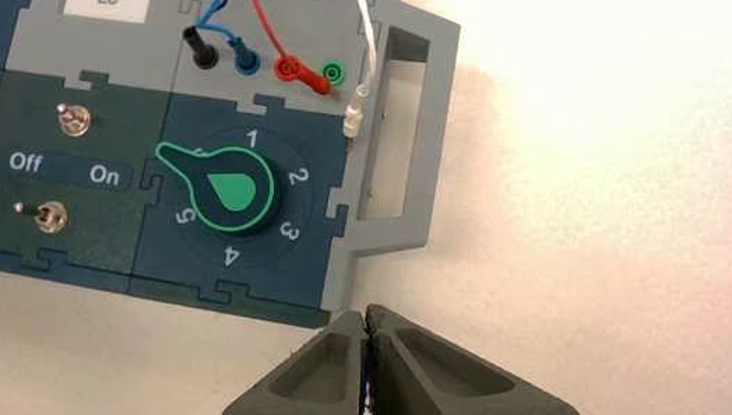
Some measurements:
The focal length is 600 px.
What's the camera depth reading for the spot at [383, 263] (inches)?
The spot at [383, 263] is at a depth of 15.0 inches.
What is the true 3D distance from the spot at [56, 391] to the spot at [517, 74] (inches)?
In the real scene, the spot at [56, 391] and the spot at [517, 74] are separated by 14.4 inches, point to point.
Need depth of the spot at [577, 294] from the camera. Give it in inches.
The spot at [577, 294] sits 14.7 inches from the camera.
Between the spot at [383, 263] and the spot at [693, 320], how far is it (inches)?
The vector from the spot at [693, 320] to the spot at [383, 263] has a length of 7.5 inches.
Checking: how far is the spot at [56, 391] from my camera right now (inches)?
The spot at [56, 391] appears at a camera distance of 14.7 inches.
